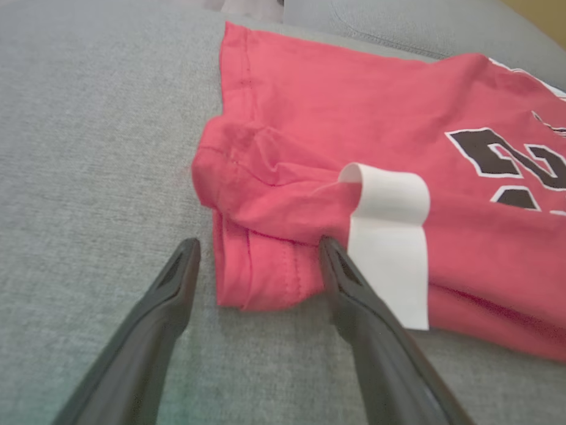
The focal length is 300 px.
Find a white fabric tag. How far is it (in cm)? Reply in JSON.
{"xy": [388, 236], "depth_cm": 10.2}
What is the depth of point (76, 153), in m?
0.13
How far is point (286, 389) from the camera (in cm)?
9.2
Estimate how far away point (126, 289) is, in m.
0.10
